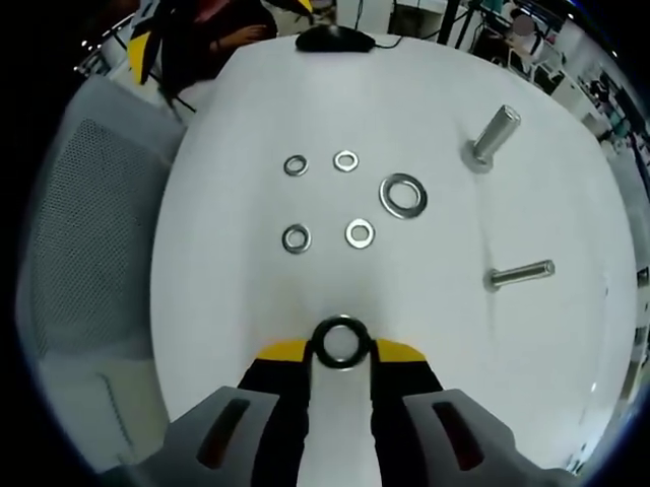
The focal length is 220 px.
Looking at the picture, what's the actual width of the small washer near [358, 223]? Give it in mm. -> approximately 18 millimeters
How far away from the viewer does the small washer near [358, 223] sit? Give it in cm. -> approximately 13.8 centimeters
